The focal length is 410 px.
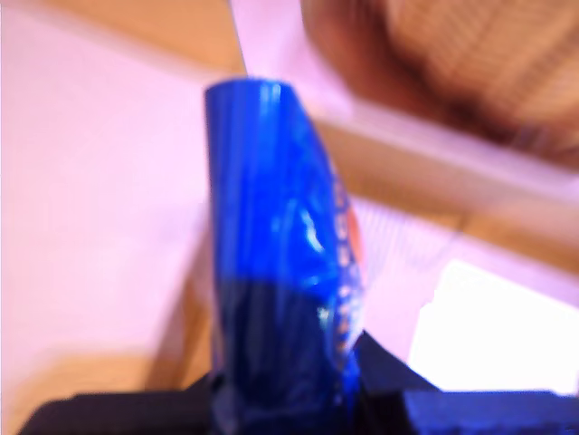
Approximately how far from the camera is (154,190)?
226 mm

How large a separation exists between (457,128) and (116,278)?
20.6 centimetres

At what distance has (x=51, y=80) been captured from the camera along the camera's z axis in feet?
0.78

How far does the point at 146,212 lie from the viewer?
224 millimetres

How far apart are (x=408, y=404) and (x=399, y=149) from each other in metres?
0.13

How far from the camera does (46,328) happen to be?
213mm

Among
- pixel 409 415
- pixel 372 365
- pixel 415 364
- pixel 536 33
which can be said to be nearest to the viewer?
pixel 409 415

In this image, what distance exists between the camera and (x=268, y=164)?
6.0 centimetres

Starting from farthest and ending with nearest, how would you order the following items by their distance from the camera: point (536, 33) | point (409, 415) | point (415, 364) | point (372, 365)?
point (415, 364) > point (536, 33) > point (372, 365) > point (409, 415)

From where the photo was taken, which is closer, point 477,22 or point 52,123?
point 477,22

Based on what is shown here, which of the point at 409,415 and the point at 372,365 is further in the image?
the point at 372,365

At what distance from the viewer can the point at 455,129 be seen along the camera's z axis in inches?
9.29

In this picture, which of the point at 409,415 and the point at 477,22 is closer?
the point at 409,415

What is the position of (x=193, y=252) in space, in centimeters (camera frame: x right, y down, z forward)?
(-5.5, 1.6, 21.9)

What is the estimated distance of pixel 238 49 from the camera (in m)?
0.24

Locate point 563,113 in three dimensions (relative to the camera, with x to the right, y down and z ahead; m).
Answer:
(0.123, -0.050, 0.189)

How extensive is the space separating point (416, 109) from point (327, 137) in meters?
0.09

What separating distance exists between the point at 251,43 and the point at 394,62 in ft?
0.28

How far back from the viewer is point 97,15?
24.5 centimetres

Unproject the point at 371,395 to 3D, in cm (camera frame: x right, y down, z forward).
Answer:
(1.4, 3.2, 7.6)

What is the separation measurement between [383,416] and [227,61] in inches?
8.70

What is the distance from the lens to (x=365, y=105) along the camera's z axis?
0.780 feet

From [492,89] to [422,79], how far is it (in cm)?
4.8
